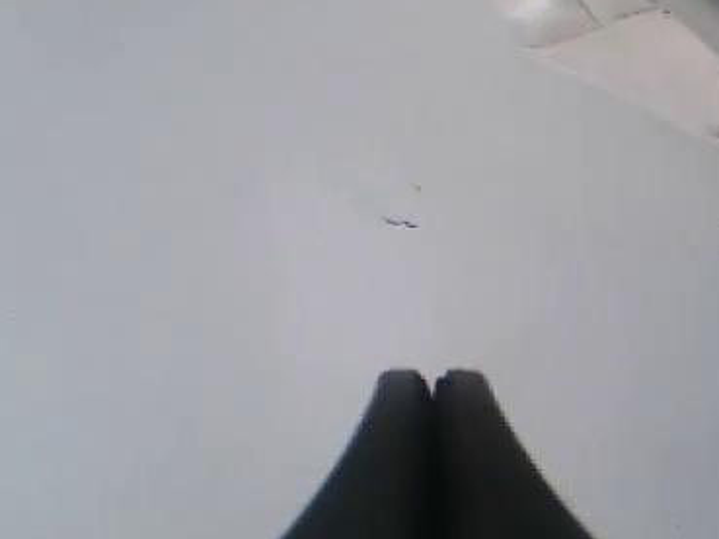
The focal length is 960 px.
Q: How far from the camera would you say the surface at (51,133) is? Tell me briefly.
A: About 19.1 inches.
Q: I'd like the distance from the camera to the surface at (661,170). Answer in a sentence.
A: It's roughly 15.4 inches from the lens.
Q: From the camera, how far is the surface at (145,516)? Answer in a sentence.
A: It's about 18.3 inches away.
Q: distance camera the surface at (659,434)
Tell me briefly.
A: Estimated at 15.4 inches.
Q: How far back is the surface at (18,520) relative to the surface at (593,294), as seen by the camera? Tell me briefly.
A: About 3.4 inches.
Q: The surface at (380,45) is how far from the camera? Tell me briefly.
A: 17.0 inches or so.
